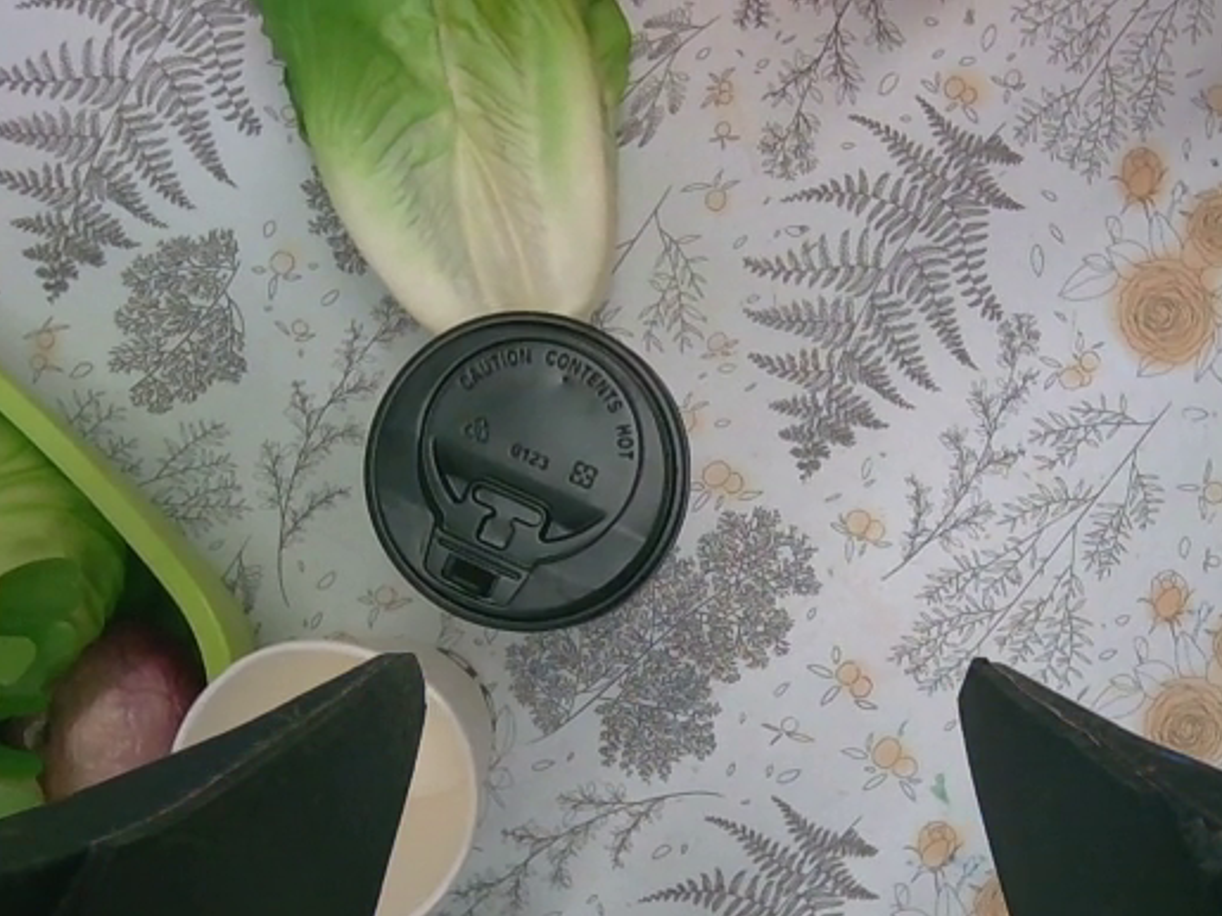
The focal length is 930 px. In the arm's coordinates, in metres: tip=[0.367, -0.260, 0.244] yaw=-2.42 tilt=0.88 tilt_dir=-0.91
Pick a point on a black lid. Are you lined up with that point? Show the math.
Black lid: at (525, 454)
Going straight down, the gripper lands at: (655, 614)
Gap right in the image ~ -0.039 m
Gap up in the image ~ 0.049 m
Image right, in the arm's axes = (cos(yaw), sin(yaw)) = (cos(-2.42), sin(-2.42)) = (-0.751, -0.661)
Image up, in the arm's axes = (-sin(yaw), cos(yaw)) = (0.661, -0.751)
Move = gap right * image right + gap up * image up = -0.039 * (-0.751, -0.661) + 0.049 * (0.661, -0.751) = (0.062, -0.011) m
New position = tip + move = (0.367, -0.260) + (0.062, -0.011) = (0.429, -0.271) m
Distance to move = sqrt(0.062**2 + (-0.011)**2) = 0.063 m
Lined up (within 0.02 m)? 0.063 >= 0.02, so no
